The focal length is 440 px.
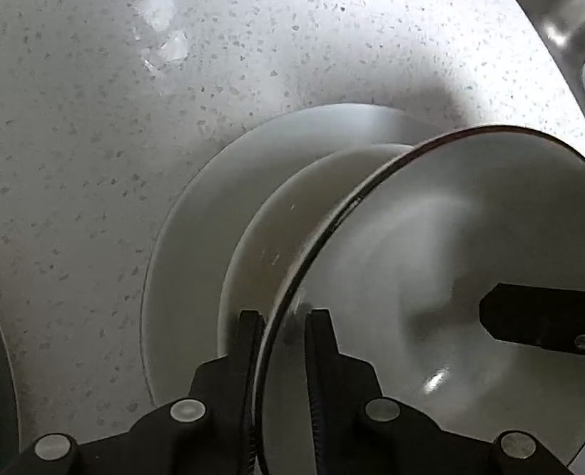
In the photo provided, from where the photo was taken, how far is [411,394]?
154 millimetres

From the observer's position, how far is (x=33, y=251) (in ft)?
0.53

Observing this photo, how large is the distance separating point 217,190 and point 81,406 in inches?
4.26

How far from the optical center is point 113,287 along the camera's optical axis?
16.7 centimetres

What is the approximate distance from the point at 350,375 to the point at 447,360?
0.08m

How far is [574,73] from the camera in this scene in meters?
0.66

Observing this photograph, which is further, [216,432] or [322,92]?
[322,92]

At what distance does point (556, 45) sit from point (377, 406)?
83.5cm

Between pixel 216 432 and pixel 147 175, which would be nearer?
pixel 216 432

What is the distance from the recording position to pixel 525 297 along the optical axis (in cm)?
14.6

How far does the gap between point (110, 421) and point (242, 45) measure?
7.32 inches

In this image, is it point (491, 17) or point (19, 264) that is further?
point (491, 17)

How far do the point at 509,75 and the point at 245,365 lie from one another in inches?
10.14

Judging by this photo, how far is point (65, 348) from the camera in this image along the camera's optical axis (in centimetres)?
15.7

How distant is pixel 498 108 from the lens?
24.1 centimetres

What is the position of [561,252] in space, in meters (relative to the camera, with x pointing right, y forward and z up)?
(0.105, 0.148, -0.007)

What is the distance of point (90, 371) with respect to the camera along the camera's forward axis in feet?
0.52

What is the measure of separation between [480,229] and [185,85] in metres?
0.14

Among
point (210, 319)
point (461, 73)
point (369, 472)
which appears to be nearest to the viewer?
point (369, 472)

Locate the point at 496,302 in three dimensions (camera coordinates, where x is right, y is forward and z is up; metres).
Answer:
(0.077, 0.153, -0.025)

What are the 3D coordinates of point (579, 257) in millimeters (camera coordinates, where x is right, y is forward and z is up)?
(112, 145, -9)

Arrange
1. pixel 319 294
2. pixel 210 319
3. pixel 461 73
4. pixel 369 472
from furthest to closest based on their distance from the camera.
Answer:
pixel 461 73
pixel 210 319
pixel 319 294
pixel 369 472

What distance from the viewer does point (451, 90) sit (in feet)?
0.76
